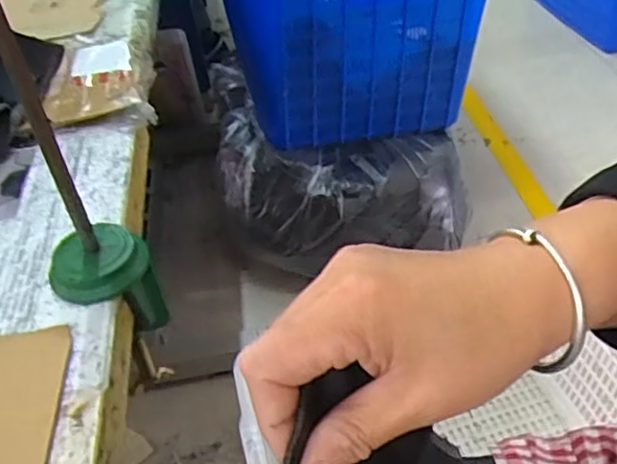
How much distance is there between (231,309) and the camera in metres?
1.382

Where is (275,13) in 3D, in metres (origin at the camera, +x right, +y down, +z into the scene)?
(-0.055, -0.363, 1.050)

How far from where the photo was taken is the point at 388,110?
1.240 meters

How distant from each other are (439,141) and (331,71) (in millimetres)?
292

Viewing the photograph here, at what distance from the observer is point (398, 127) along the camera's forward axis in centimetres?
127.1

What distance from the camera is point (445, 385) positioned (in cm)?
22.8

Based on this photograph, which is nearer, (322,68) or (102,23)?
(102,23)

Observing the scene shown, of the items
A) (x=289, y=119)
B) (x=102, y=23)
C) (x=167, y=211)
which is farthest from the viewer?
(x=167, y=211)

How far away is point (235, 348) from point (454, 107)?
0.655 metres

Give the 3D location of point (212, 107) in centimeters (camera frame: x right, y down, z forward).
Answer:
(-29.4, -37.9, 192.3)

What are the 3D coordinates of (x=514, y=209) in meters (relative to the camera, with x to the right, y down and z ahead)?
(0.486, -0.053, 1.489)

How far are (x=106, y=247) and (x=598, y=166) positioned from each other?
5.199 ft

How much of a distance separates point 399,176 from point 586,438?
0.853m

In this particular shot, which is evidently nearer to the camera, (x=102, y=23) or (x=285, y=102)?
(x=102, y=23)

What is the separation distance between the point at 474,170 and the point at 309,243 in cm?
59.7

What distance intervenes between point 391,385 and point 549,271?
7.5cm

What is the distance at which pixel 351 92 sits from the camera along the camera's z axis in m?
1.196

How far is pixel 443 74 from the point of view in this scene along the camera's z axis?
4.037 ft

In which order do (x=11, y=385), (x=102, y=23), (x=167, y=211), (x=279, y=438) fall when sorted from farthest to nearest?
(x=167, y=211) → (x=102, y=23) → (x=11, y=385) → (x=279, y=438)

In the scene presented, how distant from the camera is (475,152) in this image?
5.540ft

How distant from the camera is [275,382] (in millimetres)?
229

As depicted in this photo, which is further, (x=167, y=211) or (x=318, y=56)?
(x=167, y=211)

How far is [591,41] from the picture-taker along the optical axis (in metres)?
2.061
